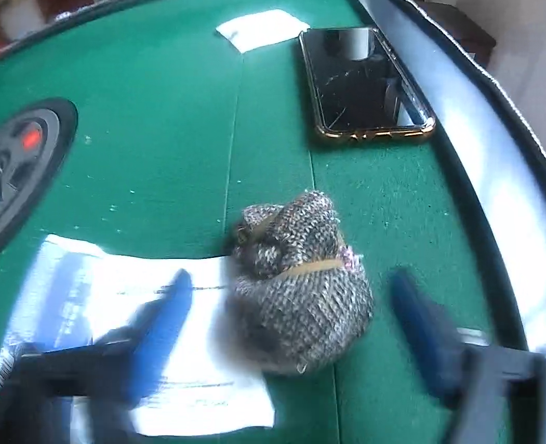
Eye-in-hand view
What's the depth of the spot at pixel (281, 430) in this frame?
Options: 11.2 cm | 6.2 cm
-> 11.2 cm
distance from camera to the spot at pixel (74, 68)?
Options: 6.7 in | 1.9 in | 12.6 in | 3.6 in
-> 12.6 in
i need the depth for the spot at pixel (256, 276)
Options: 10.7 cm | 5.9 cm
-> 10.7 cm
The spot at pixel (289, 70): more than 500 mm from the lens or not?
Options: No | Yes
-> No
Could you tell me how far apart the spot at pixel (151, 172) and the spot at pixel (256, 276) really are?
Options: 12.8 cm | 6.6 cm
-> 12.8 cm
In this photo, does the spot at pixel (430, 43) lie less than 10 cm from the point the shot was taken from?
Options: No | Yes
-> No
